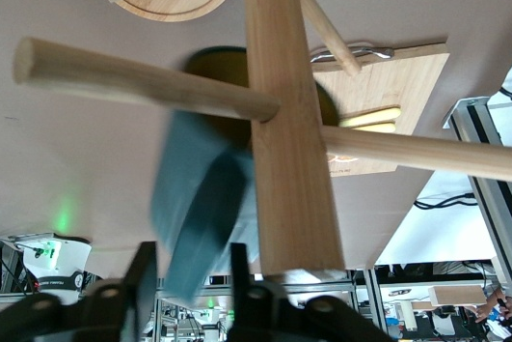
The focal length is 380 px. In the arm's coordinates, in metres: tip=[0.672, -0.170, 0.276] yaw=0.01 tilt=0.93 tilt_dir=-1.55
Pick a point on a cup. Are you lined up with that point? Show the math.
Cup: pixel (198, 208)
Spot straight below the gripper: (191, 271)
Gap right in the image: about 0.004 m
Gap up in the image: about 0.028 m
Image right, in the arm's axes = (cos(yaw), sin(yaw)) = (cos(0.01), sin(0.01)) = (1.000, 0.010)
Image up, in the arm's axes = (-sin(yaw), cos(yaw)) = (-0.010, 1.000)
Move = gap right * image right + gap up * image up = 0.004 * (1.000, 0.010) + 0.028 * (-0.010, 1.000) = (0.004, 0.028) m
New position = tip + move = (0.672, -0.170) + (0.004, 0.028) = (0.676, -0.142) m
Distance to move = sqrt(0.004^2 + 0.028^2) = 0.028 m
Lined up (within 0.02 m)? 0.028 >= 0.02, so no
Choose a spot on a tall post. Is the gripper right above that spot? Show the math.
Tall post: pixel (282, 94)
Spot straight below the gripper: (191, 271)
Gap right in the image: about 0.035 m
Gap up in the image: about 0.073 m
Image right, in the arm's axes = (cos(yaw), sin(yaw)) = (cos(0.01), sin(0.01)) = (1.000, 0.010)
Image up, in the arm's axes = (-sin(yaw), cos(yaw)) = (-0.010, 1.000)
Move = gap right * image right + gap up * image up = 0.035 * (1.000, 0.010) + 0.073 * (-0.010, 1.000) = (0.034, 0.073) m
New position = tip + move = (0.672, -0.170) + (0.034, 0.073) = (0.706, -0.097) m
Distance to move = sqrt(0.034^2 + 0.073^2) = 0.081 m
Lined up (within 0.02 m)? 0.081 >= 0.02, so no
